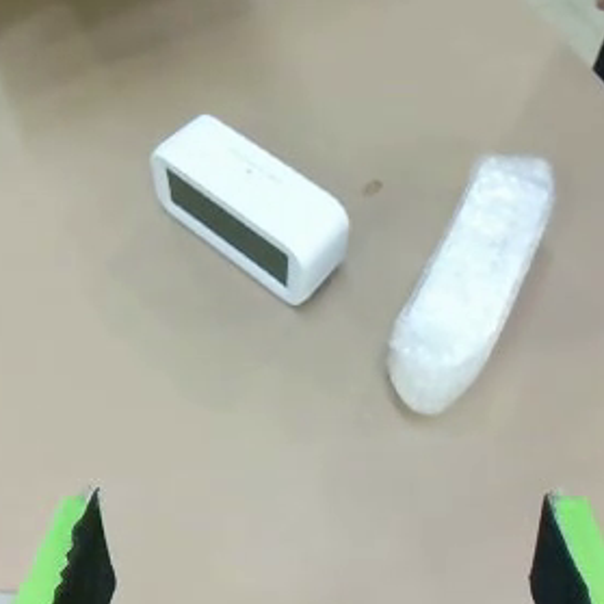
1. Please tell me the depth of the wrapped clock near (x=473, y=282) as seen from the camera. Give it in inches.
Approx. 17.4 inches.
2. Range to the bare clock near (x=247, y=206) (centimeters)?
Approx. 48.0 centimeters.
